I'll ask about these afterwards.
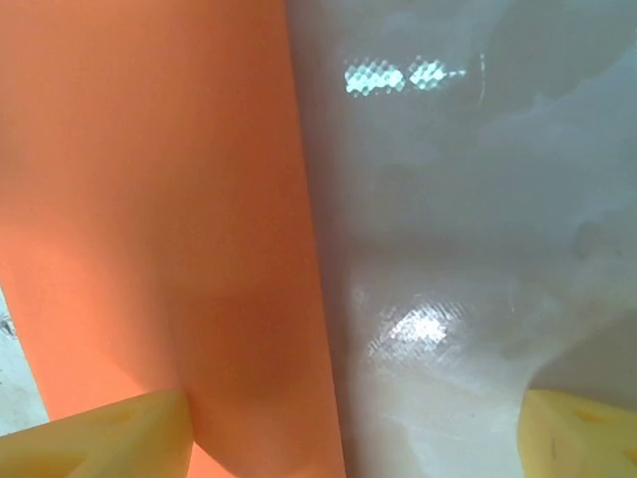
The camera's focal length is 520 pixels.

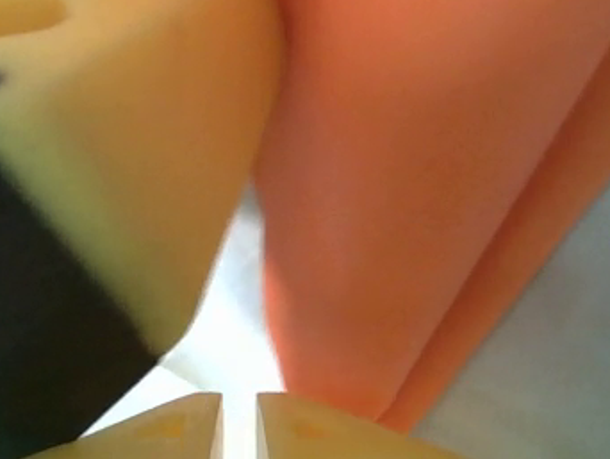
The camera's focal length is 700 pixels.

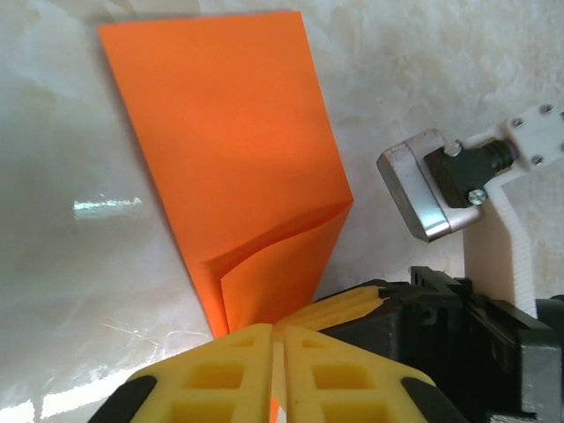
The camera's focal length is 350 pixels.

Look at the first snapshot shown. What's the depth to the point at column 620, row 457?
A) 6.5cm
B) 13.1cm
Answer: A) 6.5cm
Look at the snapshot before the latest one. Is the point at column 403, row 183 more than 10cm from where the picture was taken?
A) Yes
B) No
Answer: B) No
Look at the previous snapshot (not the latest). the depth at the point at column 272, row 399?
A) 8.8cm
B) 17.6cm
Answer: A) 8.8cm
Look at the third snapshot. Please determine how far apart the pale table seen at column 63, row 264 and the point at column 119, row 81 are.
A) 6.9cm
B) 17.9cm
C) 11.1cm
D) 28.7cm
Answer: A) 6.9cm
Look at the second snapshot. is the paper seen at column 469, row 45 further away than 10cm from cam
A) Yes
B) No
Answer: B) No
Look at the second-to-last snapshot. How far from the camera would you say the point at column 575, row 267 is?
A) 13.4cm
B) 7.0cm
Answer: B) 7.0cm
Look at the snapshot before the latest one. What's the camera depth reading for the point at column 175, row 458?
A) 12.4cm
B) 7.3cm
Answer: B) 7.3cm
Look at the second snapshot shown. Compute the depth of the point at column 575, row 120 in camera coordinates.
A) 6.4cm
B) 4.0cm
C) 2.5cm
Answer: A) 6.4cm
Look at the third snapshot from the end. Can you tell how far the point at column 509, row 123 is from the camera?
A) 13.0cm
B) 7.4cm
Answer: B) 7.4cm
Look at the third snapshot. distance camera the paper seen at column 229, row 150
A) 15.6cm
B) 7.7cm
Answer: A) 15.6cm
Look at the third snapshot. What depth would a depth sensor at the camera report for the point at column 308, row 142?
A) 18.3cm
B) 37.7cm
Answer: A) 18.3cm
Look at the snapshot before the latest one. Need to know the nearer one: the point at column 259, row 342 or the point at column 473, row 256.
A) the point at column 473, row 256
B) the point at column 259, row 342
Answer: A) the point at column 473, row 256
